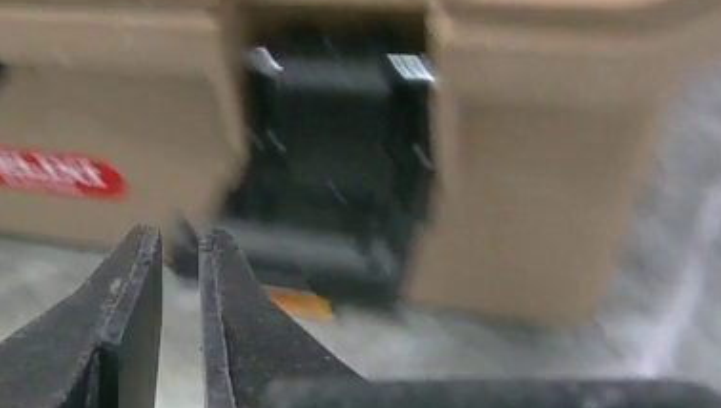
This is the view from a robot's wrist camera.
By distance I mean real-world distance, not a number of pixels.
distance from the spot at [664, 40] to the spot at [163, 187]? Roughly 0.182 metres.
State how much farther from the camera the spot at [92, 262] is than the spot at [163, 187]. Roughly 0.060 metres.
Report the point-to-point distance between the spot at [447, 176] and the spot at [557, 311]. Roughly 0.116 metres.
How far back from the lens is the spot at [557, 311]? Roughly 0.315 metres.
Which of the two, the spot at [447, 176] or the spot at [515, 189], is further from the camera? The spot at [515, 189].
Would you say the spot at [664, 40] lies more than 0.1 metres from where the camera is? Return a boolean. True
